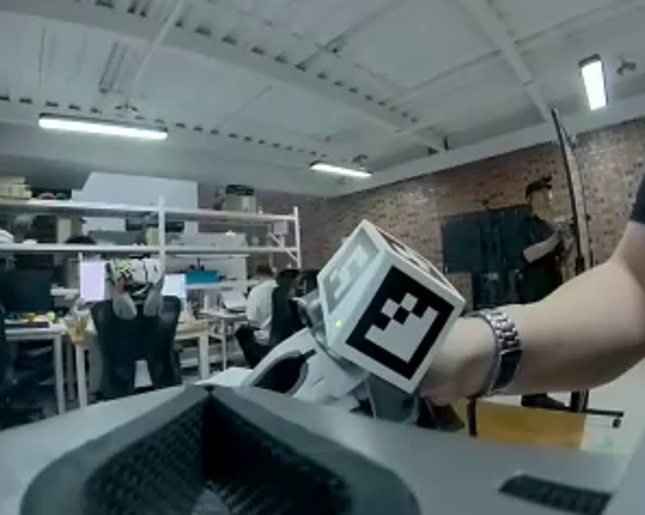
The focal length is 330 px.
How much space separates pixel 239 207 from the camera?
13.021 ft

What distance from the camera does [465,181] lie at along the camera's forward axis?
4.744 metres

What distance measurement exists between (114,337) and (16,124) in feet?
9.222

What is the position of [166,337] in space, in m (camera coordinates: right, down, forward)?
(-0.880, 0.490, 1.742)

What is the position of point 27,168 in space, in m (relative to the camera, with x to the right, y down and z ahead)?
(-3.267, -1.016, 2.622)

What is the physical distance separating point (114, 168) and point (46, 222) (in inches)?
39.55

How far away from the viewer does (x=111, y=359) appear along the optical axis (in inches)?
61.03

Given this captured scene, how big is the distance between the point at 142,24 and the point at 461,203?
14.703 ft

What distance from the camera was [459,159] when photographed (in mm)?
4746

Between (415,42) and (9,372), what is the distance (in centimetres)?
382.4

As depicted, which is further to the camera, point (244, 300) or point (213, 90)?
point (244, 300)

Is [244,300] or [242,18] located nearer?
[242,18]

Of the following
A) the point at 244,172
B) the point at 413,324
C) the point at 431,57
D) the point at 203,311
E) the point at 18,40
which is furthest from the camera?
the point at 244,172

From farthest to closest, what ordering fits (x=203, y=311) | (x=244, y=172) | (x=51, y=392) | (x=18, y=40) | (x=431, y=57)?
(x=244, y=172) > (x=203, y=311) > (x=431, y=57) > (x=51, y=392) > (x=18, y=40)

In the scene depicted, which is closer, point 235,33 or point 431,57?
point 235,33

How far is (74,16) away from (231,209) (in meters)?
2.802

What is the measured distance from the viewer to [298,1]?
6.140 ft

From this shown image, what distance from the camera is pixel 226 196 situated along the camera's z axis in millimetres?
3919

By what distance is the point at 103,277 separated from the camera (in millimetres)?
2226

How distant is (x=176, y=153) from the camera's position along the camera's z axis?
3.649 metres

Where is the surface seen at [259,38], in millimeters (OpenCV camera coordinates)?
(-379, -1666, 2182)

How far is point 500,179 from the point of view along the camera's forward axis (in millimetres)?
4440

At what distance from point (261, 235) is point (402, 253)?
15.572 ft
